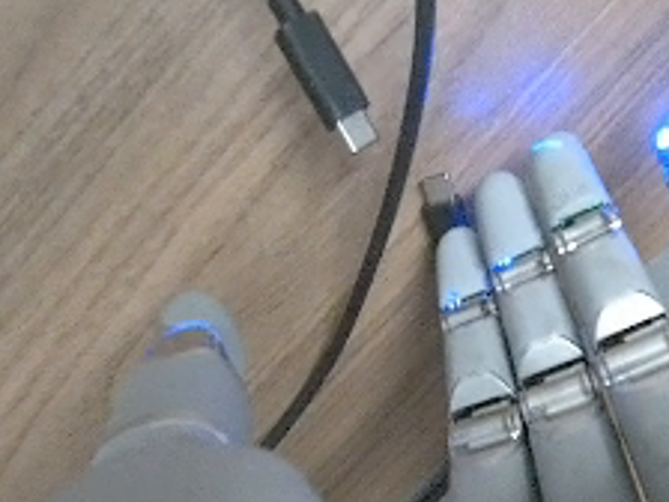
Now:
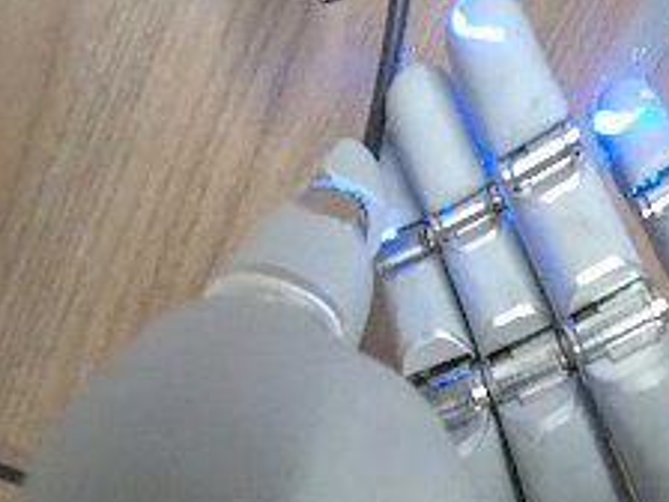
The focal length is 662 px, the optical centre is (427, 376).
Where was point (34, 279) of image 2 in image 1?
out of view
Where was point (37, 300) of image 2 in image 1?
out of view
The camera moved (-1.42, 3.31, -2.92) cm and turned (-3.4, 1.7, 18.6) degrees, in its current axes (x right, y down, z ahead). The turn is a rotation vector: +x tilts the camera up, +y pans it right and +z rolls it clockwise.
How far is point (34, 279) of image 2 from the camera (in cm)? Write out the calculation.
Match in image 1: out of view, so can't triangulate
Estimated depth ≈ 19.2 cm
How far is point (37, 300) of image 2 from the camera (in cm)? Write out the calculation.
Match in image 1: out of view, so can't triangulate
Estimated depth ≈ 19.4 cm
